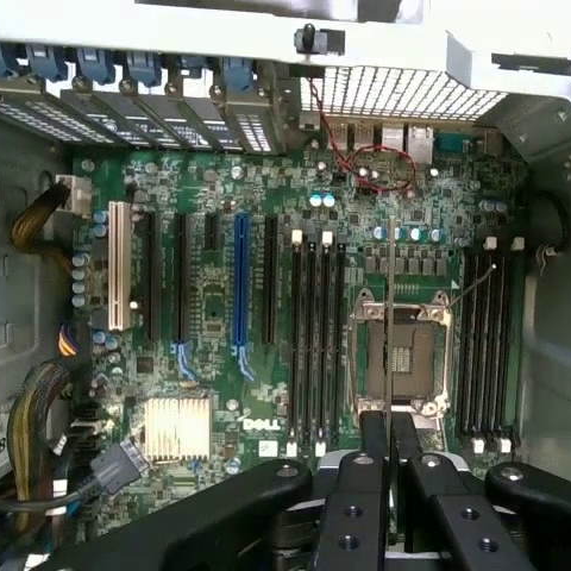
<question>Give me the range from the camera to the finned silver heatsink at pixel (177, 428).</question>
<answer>Depth: 33.5 cm.</answer>
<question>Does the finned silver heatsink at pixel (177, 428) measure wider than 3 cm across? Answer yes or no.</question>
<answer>yes</answer>
